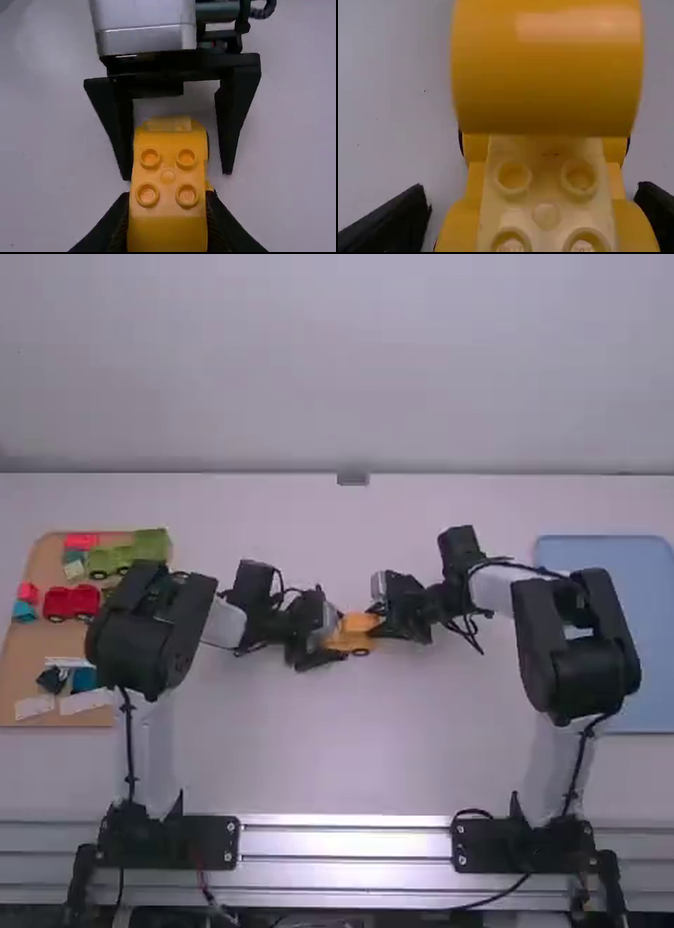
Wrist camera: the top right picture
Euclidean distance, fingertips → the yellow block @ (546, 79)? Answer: about 6.2 centimeters
